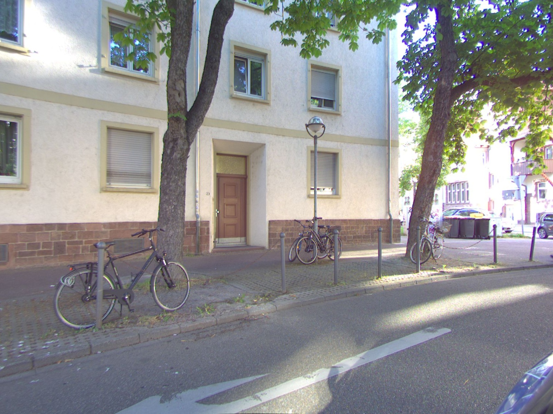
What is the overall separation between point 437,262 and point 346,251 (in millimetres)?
2832

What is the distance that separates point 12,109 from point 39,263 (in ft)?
11.2

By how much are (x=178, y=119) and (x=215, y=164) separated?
5.22 m

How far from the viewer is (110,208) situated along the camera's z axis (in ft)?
28.6

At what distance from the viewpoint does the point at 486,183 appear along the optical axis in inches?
1612

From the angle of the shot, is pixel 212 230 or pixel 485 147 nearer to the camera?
pixel 212 230

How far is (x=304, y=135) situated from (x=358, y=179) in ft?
9.17

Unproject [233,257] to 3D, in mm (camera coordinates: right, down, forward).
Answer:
(-1194, 1342, 9456)

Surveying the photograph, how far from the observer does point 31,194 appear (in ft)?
25.1

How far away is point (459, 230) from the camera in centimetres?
1772

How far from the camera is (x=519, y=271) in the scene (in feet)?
27.8

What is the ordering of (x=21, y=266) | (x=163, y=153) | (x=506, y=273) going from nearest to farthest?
(x=163, y=153)
(x=21, y=266)
(x=506, y=273)

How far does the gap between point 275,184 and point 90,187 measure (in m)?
5.66

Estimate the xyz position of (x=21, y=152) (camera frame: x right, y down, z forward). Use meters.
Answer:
(-5.89, -1.21, 7.64)

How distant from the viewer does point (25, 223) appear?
7525 mm

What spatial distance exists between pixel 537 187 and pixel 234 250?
3875 centimetres

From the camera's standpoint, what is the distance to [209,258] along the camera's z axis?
30.1 feet

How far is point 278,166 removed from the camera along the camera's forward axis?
38.3 ft

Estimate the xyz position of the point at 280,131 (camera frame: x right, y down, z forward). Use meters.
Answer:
(0.14, -2.46, 11.69)

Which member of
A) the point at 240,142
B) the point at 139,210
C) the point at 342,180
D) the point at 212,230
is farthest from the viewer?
the point at 342,180

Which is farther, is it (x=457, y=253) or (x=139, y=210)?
(x=457, y=253)

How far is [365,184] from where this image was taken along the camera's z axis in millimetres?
13367

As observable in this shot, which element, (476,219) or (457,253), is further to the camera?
(476,219)
